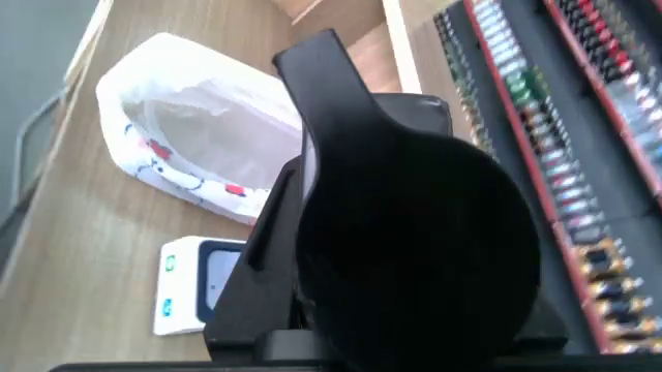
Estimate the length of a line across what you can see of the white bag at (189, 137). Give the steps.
Actual span ≈ 17.8 cm
Endpoints: (166, 191), (226, 55)
Span in the image = √((226 - 166)² + (191 - 55)²) = 149 px
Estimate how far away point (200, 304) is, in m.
0.330
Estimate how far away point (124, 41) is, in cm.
42.6
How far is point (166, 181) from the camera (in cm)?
37.8
